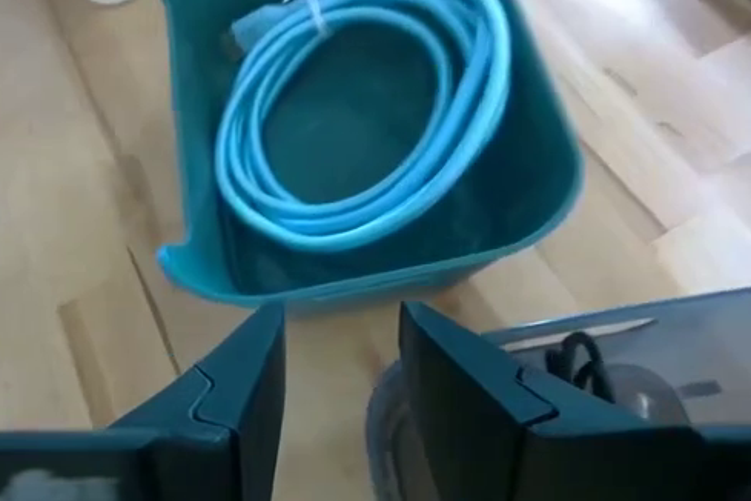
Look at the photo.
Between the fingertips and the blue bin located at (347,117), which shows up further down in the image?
The fingertips
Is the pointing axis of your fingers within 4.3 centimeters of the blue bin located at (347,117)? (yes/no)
Yes
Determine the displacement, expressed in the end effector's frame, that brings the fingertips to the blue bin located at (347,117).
Right 1.1 centimeters, then up 2.5 centimeters, then forward 17.5 centimeters
